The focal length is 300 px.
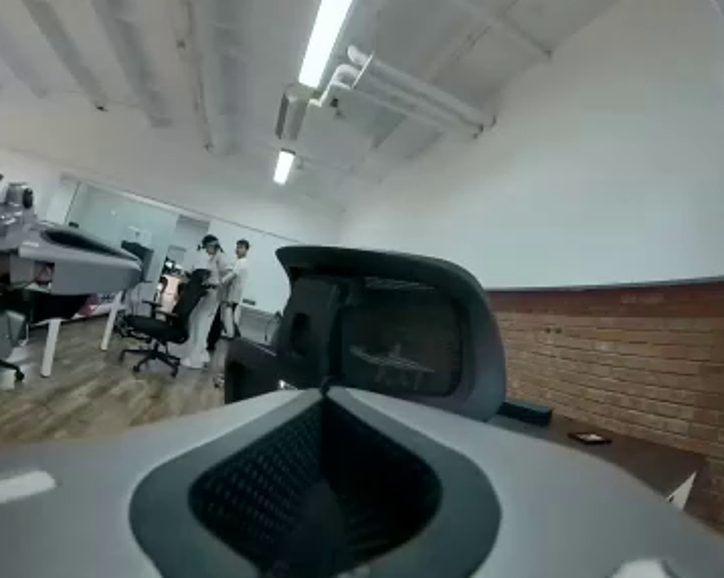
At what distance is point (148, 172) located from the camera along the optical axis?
4.337m

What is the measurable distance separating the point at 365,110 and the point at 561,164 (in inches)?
75.08

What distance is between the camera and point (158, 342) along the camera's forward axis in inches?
103.23

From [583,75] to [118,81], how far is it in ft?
17.628

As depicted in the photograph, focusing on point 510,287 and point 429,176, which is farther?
point 429,176

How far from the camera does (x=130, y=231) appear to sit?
181.04 inches

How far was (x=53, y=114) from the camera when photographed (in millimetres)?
3497

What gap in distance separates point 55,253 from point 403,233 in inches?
128.22

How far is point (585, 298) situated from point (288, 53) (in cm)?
305.5

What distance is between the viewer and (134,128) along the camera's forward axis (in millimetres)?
4175

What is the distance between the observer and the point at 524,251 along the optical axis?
171.7 centimetres

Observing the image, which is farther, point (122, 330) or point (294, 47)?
point (122, 330)

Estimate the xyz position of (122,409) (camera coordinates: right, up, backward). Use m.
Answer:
(-1.513, -0.846, -1.617)

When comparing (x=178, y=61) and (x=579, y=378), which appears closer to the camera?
(x=579, y=378)

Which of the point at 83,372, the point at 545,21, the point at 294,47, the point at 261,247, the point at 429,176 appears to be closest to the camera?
the point at 545,21

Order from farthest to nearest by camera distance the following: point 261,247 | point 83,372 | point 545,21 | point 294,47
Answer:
point 261,247 → point 294,47 → point 83,372 → point 545,21

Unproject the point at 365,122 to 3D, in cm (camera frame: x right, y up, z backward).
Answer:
(6.1, 171.5, -286.9)

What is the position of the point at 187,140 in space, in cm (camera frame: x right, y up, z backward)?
(-312.7, 261.2, -450.7)

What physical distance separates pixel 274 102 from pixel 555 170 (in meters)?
3.127

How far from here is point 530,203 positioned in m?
1.700

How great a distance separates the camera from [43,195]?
3865 millimetres

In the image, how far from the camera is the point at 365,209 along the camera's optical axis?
183.56 inches

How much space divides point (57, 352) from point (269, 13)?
3469mm
